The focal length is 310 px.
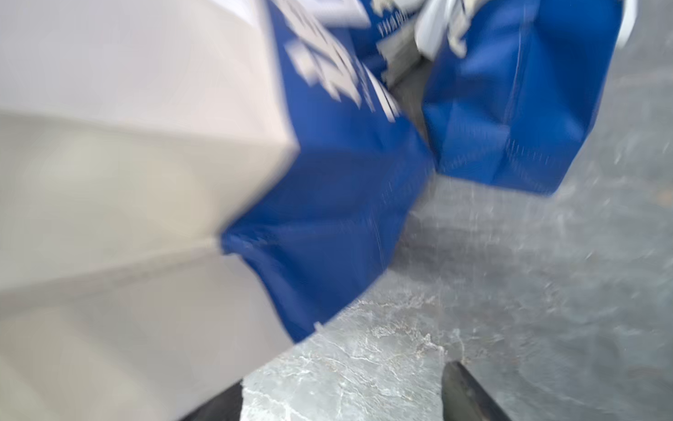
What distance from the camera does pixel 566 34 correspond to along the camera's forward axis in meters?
0.19

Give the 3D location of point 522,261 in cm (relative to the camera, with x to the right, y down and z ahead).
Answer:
(17.5, 4.4, 28.5)

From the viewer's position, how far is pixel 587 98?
8.13 inches

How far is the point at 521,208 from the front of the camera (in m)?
0.31

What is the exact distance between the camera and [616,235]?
0.906 feet

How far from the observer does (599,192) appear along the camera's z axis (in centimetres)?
29.5

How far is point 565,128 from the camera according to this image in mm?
236

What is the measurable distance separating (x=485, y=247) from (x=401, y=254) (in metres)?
0.08

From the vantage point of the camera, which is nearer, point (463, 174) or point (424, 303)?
point (424, 303)

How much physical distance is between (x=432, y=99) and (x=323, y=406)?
0.28 m

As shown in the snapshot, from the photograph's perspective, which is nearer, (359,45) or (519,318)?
(519,318)

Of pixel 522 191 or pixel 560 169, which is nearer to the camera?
pixel 560 169

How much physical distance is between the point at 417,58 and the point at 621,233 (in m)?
0.28

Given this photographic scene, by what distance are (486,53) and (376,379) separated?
0.858ft

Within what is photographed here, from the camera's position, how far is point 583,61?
7.52 inches

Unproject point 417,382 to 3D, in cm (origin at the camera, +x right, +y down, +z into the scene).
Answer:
(7.0, 13.8, 26.3)

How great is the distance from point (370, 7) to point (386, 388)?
1.065 ft

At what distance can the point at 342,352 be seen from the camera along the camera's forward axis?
287 mm

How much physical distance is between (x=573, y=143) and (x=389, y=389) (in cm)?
24.1

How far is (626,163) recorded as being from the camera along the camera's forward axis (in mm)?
300

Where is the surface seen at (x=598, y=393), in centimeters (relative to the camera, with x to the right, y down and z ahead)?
(20.1, 13.1, 23.4)
